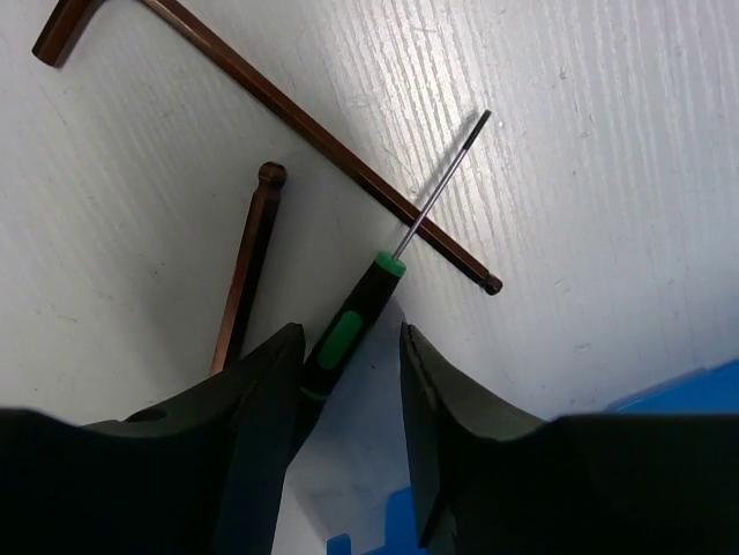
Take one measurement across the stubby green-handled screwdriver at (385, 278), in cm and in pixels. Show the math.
Physical size: about 1.0 cm
Opposite edges: (369, 268), (396, 285)
Size in pixels = sqrt((396 - 369)^2 + (285 - 268)^2) = 32 px
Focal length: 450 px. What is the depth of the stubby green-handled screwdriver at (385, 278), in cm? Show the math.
Depth = focal length * physical size / size in pixels = 450 * 1.0 / 32 = 14.1 cm
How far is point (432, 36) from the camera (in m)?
0.124
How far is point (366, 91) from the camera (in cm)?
12.8
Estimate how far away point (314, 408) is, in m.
0.150
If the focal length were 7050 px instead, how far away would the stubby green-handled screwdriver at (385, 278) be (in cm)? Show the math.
Depth = focal length * physical size / size in pixels = 7050 * 1.0 / 32 = 220.3 cm
